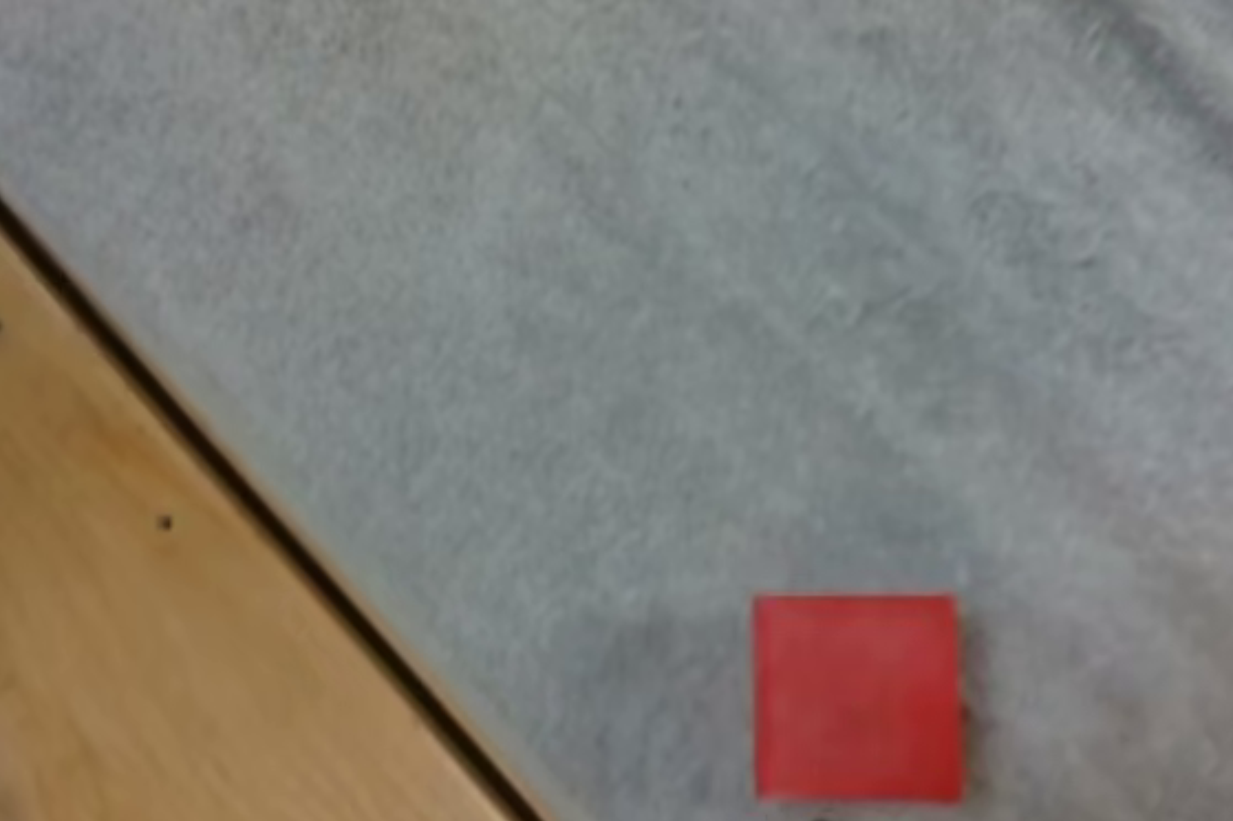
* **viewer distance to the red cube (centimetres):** 25
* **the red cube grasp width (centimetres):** 4
